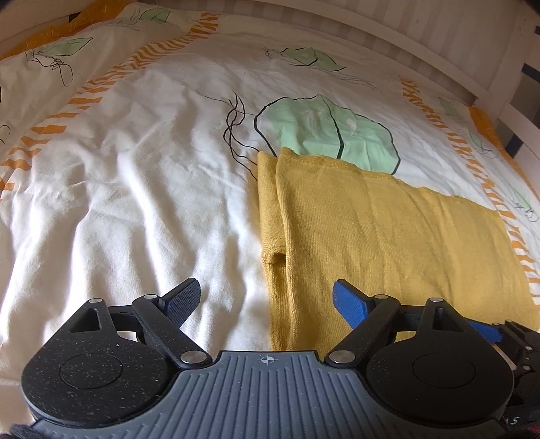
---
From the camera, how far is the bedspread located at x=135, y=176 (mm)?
214 millimetres
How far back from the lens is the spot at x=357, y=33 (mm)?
815 millimetres
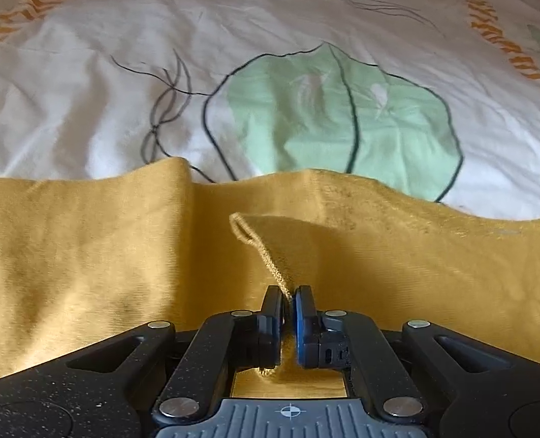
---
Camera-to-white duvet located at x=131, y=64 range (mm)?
329 millimetres
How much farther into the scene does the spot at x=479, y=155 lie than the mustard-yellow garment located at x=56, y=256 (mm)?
135 millimetres
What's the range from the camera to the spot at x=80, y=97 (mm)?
276 millimetres
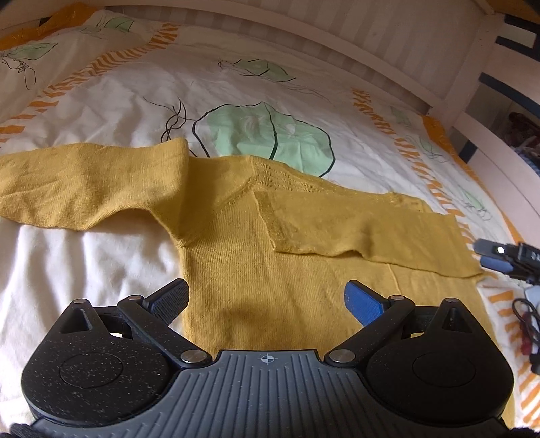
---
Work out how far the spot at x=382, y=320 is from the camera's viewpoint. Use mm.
78 millimetres
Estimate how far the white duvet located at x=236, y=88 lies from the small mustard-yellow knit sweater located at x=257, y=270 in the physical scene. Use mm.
485 millimetres
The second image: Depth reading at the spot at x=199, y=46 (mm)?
385 millimetres
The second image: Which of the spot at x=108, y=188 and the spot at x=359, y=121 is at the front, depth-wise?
the spot at x=108, y=188
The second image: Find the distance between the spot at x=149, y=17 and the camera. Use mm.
410 millimetres
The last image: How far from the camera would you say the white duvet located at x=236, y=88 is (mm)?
524 millimetres
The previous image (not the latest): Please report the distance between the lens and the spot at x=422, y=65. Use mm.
447 millimetres
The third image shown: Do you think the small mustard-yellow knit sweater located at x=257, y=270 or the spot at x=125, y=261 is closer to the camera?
the spot at x=125, y=261
